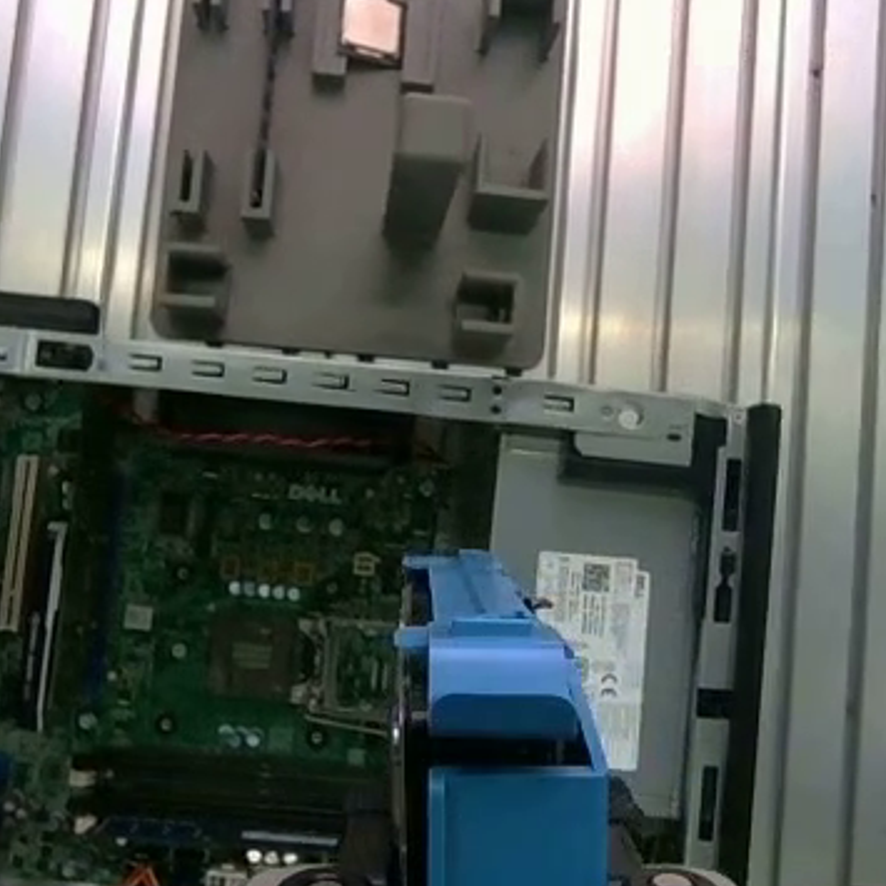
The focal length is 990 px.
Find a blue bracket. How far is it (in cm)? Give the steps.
Pixel: (517, 859)
Edges: (427, 785), (604, 770)
Size in pixels = √((604 - 427)² + (785 - 770)²) = 178 px
Real size ≈ 2.1 cm
Distance from the camera = focal length · real size / size in pixels = 990 · 2.1 / 178 = 11.7 cm
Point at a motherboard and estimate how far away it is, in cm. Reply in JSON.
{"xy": [158, 702], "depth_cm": 48.9}
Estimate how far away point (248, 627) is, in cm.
49.3
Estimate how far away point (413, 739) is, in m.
0.120
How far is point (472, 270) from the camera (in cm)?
49.1
